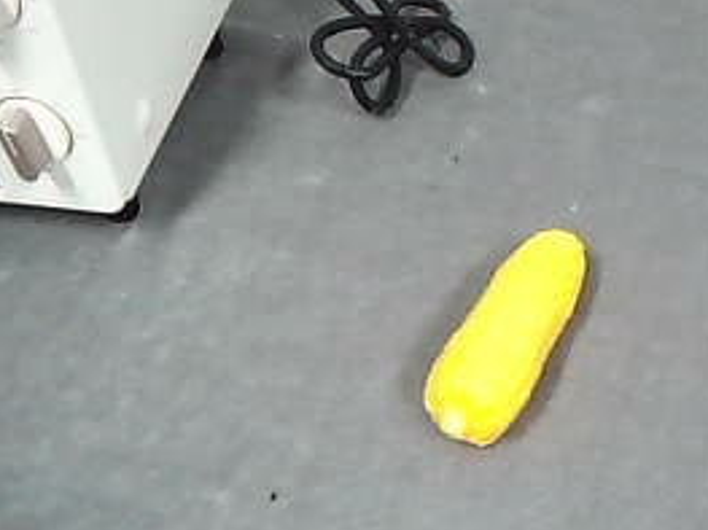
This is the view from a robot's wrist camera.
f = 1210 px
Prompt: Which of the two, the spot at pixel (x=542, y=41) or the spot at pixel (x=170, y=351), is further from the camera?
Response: the spot at pixel (x=542, y=41)

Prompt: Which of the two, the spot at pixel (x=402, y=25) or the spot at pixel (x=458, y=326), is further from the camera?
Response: the spot at pixel (x=402, y=25)

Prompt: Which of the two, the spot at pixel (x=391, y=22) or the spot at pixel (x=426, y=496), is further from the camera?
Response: the spot at pixel (x=391, y=22)

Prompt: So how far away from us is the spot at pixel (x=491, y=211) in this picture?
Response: about 25.8 inches

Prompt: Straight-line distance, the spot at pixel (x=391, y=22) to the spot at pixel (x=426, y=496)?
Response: about 12.0 inches

